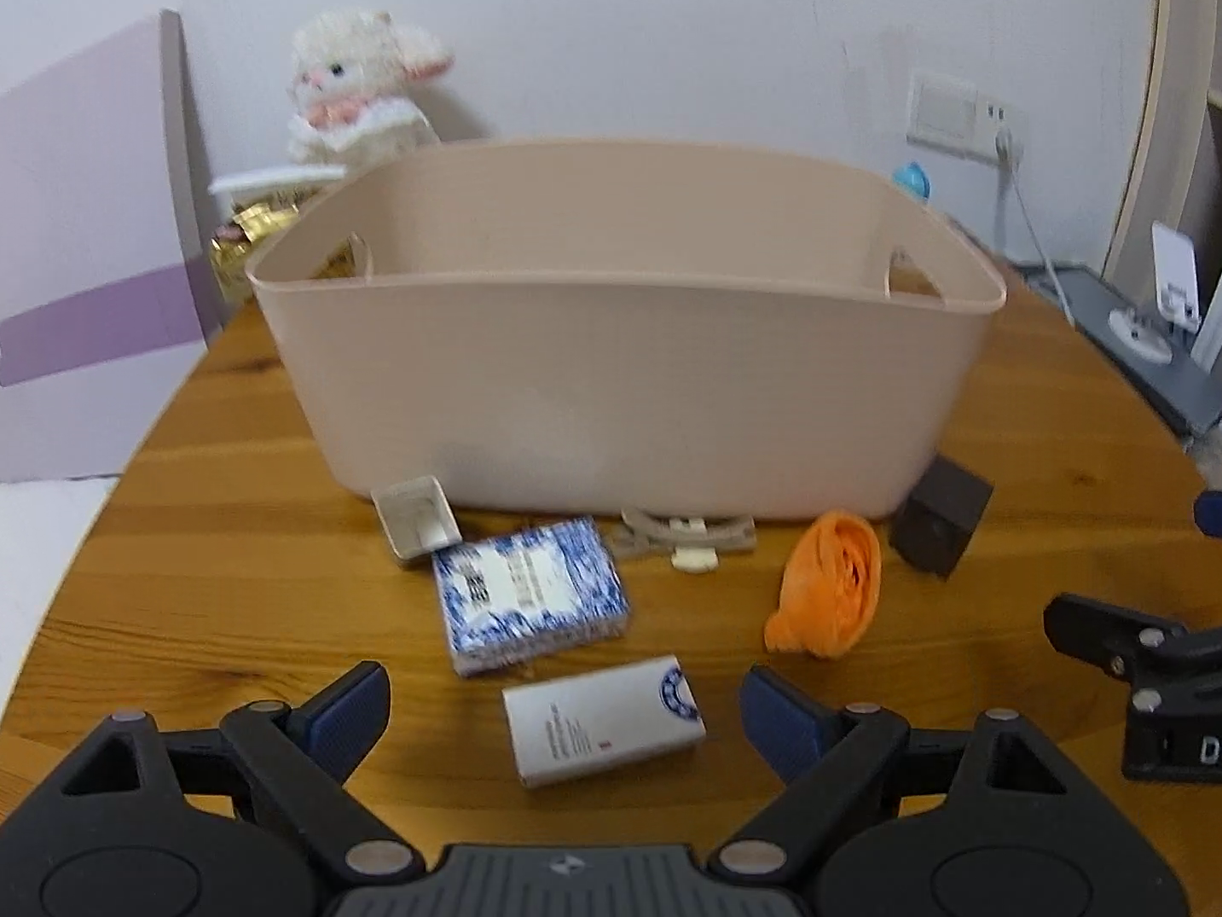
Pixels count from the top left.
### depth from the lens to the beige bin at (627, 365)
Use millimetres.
202

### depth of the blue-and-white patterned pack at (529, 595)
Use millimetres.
220

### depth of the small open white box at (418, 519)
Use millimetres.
217

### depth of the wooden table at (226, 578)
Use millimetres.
258

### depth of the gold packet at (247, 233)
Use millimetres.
429

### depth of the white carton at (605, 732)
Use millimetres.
192

